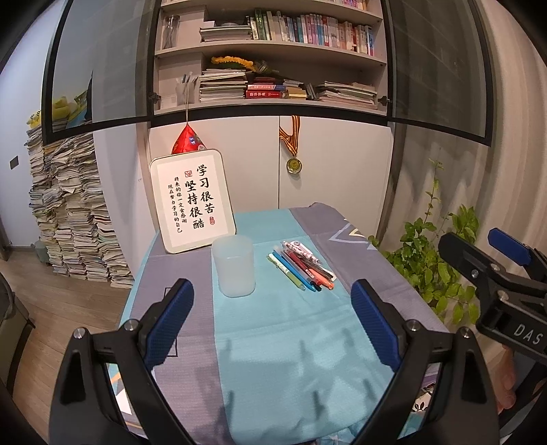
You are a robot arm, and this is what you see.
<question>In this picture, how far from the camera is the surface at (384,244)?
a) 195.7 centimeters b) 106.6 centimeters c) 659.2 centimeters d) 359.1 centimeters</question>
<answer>b</answer>
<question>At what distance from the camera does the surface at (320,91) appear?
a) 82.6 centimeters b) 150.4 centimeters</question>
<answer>a</answer>
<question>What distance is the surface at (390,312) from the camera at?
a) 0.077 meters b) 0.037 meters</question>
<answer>a</answer>
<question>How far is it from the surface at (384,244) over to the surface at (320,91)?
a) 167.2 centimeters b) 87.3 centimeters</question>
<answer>b</answer>
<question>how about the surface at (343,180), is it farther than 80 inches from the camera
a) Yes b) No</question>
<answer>b</answer>
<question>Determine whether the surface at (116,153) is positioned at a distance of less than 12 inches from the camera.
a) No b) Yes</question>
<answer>a</answer>
